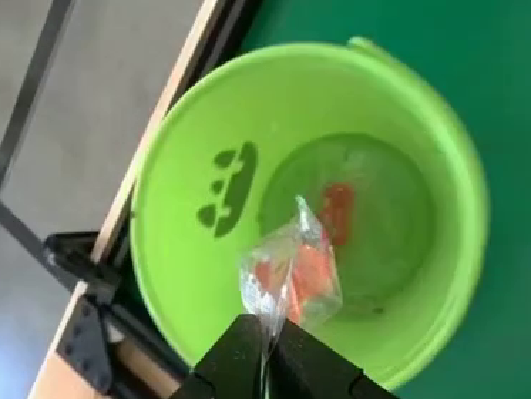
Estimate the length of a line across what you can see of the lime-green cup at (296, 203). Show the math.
Physical size: about 14.5 cm
Endpoints: (136, 183), (486, 227)
Size in the image = sqrt((486 - 136)^2 + (227 - 183)^2) = 353 px
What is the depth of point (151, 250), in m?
0.225
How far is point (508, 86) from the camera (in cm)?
24.1
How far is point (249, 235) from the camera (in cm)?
29.3
